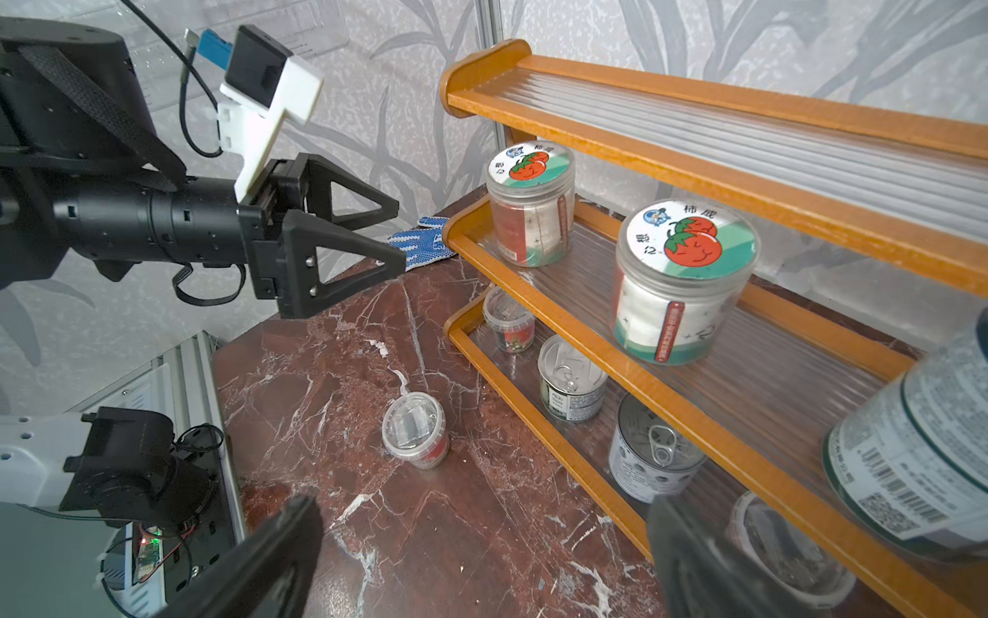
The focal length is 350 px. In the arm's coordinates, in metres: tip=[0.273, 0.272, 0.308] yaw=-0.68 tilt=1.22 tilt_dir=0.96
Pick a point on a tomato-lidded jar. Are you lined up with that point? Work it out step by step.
Tomato-lidded jar: pixel (530, 174)
Spot straight below the gripper: (545, 611)
Gap right in the image ≈ 0.030 m, ignoring height (the point only appears left of the landing spot because of the viewpoint)
Gap up in the image ≈ 0.270 m
Image right, in the arm's axes = (cos(yaw), sin(yaw)) = (cos(-0.68), sin(-0.68)) = (0.778, -0.629)
Image up, in the arm's axes = (-sin(yaw), cos(yaw)) = (0.629, 0.778)
Move = gap right × image right + gap up × image up = 0.030 × (0.778, -0.629) + 0.270 × (0.629, 0.778) = (0.193, 0.191) m
Goal = tip + move = (0.273, 0.272) + (0.193, 0.191) = (0.466, 0.463) m
Distance to move = √(0.193² + 0.191²) = 0.272 m
Lined up (within 0.02 m)? 0.272 ≥ 0.02, so no
